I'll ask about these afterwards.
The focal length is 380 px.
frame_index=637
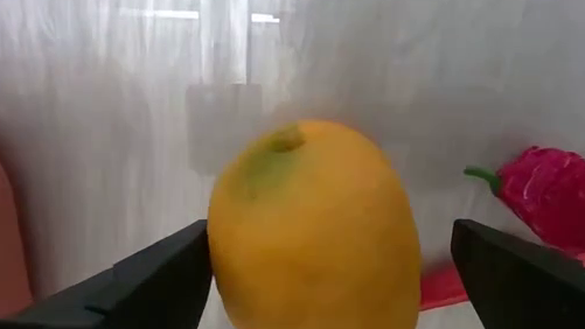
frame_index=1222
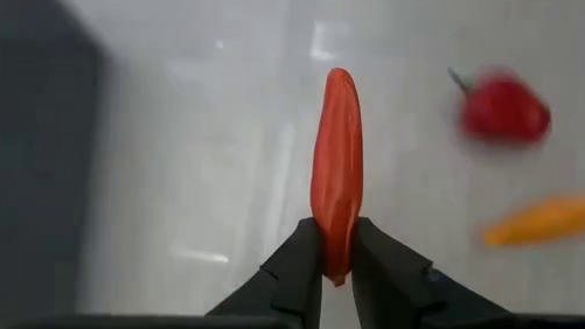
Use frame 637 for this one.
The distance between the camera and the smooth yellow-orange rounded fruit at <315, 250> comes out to 82 mm.
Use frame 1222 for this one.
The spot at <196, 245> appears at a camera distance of 179 mm.
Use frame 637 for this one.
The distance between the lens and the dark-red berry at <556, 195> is 104 mm.
